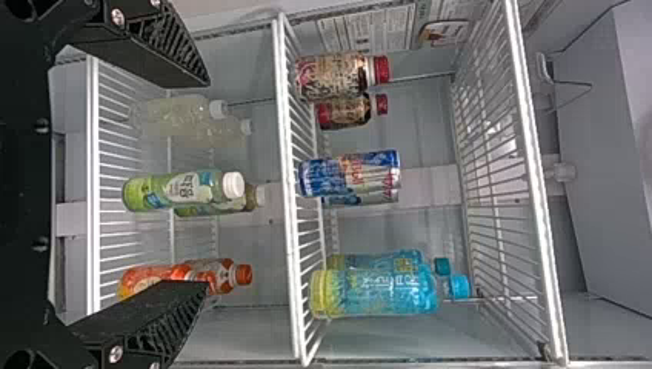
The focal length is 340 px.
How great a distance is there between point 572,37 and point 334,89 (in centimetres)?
46.4

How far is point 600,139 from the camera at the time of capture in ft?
1.81

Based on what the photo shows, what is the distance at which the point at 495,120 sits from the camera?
50.7cm

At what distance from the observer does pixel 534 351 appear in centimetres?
41.1

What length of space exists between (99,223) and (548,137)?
0.81 meters

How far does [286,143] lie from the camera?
41.2cm

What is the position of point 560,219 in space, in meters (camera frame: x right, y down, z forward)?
(0.462, 0.073, 0.668)

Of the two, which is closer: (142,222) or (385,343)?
(385,343)

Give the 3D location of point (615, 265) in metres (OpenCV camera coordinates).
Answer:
(0.469, 0.136, 0.545)

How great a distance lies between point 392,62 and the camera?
0.63 metres

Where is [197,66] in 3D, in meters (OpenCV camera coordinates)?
(-0.062, -0.054, 0.155)

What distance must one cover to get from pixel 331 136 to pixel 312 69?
1.049 ft

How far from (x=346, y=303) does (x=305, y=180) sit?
0.17 metres

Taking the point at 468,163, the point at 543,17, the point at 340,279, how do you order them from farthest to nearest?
1. the point at 468,163
2. the point at 543,17
3. the point at 340,279

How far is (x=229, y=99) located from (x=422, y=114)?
0.42 m

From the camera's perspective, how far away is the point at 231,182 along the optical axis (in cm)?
49.0

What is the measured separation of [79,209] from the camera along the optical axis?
85.1 cm

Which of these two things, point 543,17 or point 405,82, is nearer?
point 543,17

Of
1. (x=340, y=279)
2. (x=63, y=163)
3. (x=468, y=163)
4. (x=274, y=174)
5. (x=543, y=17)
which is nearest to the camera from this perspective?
(x=340, y=279)

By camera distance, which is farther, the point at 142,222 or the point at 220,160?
the point at 220,160

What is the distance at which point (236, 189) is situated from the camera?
1.622ft

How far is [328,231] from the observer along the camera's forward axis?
695 mm

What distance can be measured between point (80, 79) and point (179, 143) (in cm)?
18.9
